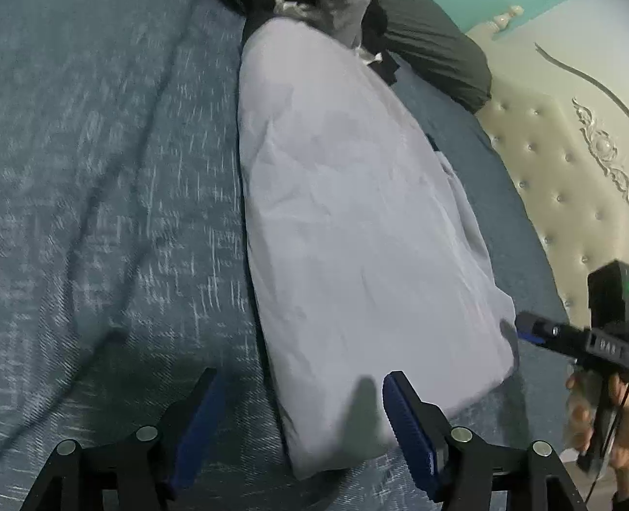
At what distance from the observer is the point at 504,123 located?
72.6 cm

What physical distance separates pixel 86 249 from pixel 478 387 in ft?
0.919

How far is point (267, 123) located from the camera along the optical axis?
0.207m

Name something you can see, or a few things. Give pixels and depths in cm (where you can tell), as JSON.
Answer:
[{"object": "blue bedspread", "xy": [59, 205], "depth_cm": 11.7}, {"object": "pale folded garment", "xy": [350, 235]}]

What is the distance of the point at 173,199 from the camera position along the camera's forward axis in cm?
16.2

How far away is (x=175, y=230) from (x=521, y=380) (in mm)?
504

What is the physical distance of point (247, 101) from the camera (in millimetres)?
220

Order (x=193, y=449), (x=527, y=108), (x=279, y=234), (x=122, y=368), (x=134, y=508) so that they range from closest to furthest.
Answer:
(x=134, y=508), (x=193, y=449), (x=122, y=368), (x=279, y=234), (x=527, y=108)

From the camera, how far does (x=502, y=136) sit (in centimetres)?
74.1

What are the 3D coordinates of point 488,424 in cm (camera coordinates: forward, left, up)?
(26.4, -20.6, -18.8)

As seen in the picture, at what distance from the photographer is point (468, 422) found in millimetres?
241

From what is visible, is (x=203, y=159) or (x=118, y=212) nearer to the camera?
(x=118, y=212)

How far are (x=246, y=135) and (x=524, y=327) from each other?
0.902ft

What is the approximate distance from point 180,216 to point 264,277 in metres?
0.061

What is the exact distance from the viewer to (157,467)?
54 millimetres

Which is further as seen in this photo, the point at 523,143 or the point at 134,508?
the point at 523,143

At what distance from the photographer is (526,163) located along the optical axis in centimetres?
68.3

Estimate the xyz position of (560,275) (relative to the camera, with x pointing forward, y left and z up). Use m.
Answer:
(0.610, -0.665, -0.027)
